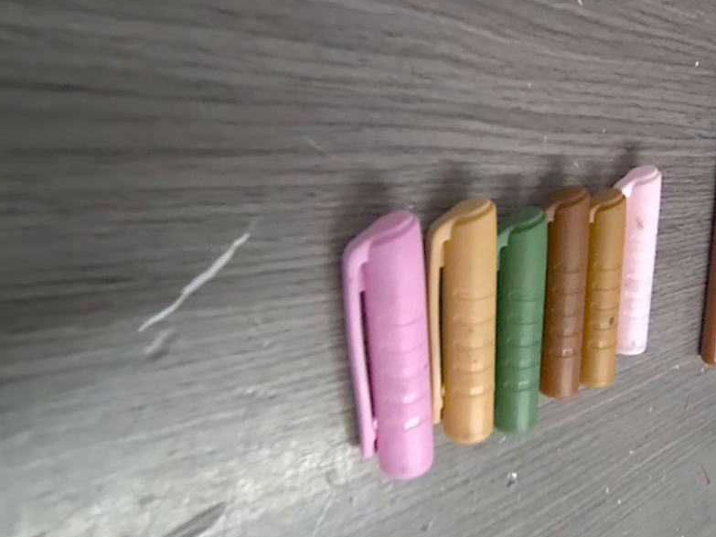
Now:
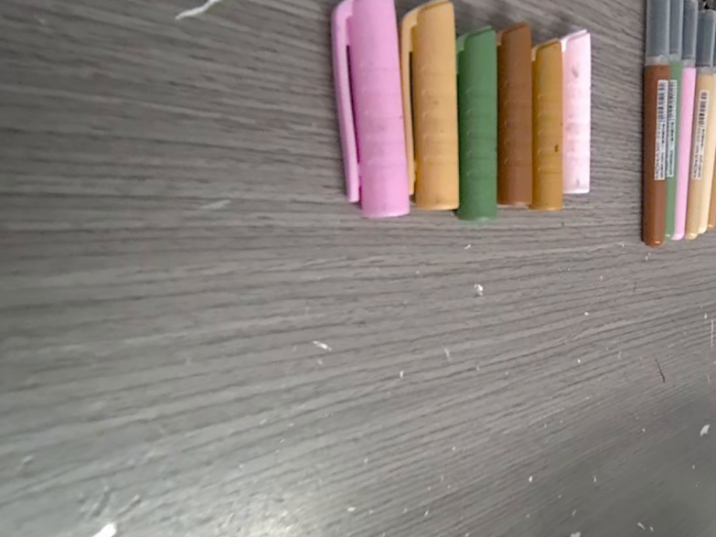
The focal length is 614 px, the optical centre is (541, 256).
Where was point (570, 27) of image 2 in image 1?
[637, 159]
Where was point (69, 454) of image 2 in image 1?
out of view
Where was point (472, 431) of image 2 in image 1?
out of view
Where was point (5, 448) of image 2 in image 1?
out of view
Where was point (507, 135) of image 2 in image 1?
[554, 324]
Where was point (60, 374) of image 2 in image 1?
out of view
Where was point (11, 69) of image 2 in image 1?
out of view
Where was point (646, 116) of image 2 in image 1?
out of view
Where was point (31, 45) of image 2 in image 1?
out of view
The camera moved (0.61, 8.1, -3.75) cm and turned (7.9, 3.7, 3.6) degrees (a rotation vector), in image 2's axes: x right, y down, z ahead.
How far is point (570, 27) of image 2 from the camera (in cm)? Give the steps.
Same point in image 1: (637, 159)
Lens distortion: small, but non-square pixels can throw off triangulation
Depth by eye ≈ 24.5 cm
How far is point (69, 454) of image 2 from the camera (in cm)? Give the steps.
Same point in image 1: out of view, so can't triangulate
Depth by eye ≈ 12.9 cm
